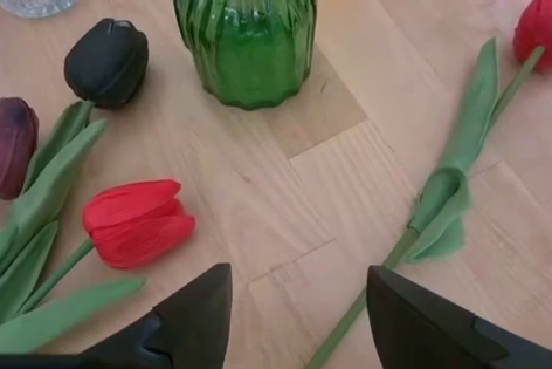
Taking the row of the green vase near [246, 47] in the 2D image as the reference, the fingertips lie below it.
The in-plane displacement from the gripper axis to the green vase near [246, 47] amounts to 0.8 inches left and 2.6 inches up.
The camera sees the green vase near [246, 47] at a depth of 6.3 inches.
